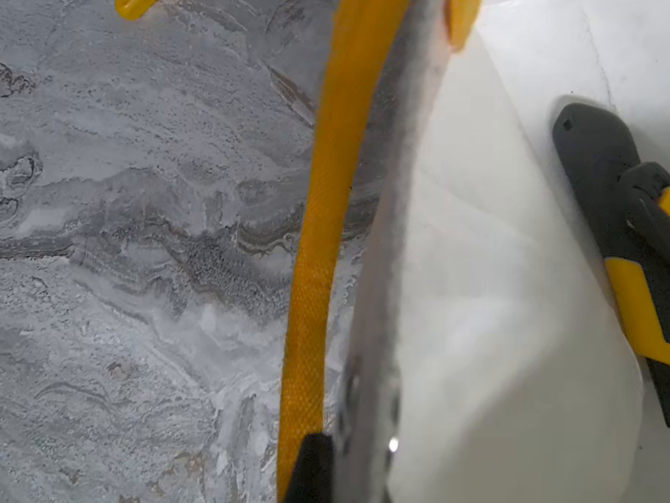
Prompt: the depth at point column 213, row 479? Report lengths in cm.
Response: 30.4 centimetres, roughly.

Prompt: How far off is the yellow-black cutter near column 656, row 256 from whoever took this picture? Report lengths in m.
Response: Depth: 0.237 metres.

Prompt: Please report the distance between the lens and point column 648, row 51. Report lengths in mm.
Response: Point column 648, row 51 sits about 262 millimetres away.

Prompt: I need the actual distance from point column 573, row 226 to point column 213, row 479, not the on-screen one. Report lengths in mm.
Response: approx 242 millimetres

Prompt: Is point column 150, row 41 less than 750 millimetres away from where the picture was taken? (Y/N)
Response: Y

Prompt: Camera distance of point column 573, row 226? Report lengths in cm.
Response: Roughly 26.4 centimetres from the viewpoint.

